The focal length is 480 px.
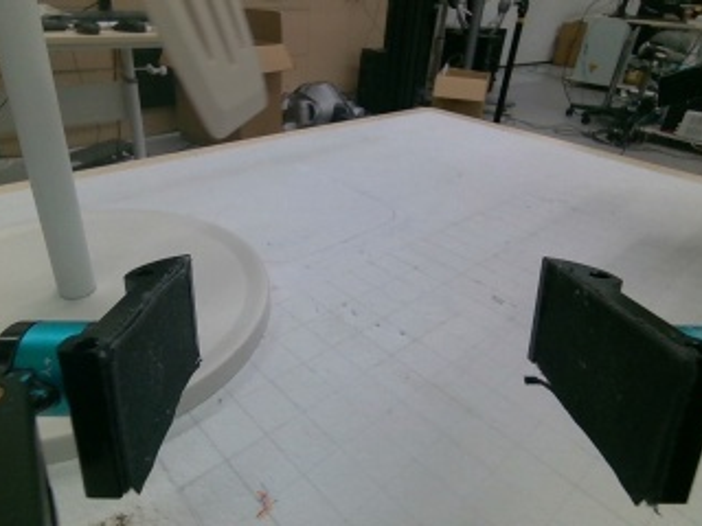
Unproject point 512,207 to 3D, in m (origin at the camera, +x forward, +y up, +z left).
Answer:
(0.426, 0.049, -0.140)

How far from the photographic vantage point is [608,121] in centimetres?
344.8

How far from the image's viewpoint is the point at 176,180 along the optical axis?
41.6 cm

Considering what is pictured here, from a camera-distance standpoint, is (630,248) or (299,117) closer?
(630,248)

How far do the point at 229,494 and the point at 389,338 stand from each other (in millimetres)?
115

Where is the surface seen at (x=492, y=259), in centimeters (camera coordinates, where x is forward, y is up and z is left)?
(33.9, 0.2, -9.8)

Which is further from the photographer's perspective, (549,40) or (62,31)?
(549,40)

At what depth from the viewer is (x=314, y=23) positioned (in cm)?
290.0

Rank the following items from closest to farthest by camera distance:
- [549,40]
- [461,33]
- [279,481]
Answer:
[279,481] → [461,33] → [549,40]

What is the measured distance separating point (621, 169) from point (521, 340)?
0.377 metres

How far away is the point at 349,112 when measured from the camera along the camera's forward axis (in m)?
2.494

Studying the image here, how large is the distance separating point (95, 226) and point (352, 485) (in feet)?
0.788

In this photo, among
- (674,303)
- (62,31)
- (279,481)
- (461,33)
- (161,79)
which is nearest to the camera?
(279,481)

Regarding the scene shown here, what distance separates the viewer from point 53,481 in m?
0.165

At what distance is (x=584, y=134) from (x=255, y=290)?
11.225 ft

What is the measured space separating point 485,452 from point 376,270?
0.467 ft

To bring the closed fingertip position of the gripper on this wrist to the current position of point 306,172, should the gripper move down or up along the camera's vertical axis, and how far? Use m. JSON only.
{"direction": "up", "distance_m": 0.094}

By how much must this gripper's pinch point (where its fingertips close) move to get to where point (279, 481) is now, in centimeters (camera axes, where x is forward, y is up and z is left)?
(6.3, -7.6, 2.9)

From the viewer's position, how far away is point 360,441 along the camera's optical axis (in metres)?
0.195

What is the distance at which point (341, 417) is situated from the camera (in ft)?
0.673

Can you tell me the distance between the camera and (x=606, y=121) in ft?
11.340

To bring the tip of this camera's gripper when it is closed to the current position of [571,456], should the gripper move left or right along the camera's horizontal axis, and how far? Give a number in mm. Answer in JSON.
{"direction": "right", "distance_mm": 87}

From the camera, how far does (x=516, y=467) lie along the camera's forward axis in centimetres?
19.2

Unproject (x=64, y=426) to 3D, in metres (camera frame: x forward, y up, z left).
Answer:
(0.173, -0.063, 0.109)

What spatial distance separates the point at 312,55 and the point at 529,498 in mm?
3142

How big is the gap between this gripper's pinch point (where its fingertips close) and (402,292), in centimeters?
18.4

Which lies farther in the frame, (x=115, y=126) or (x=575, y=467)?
(x=115, y=126)
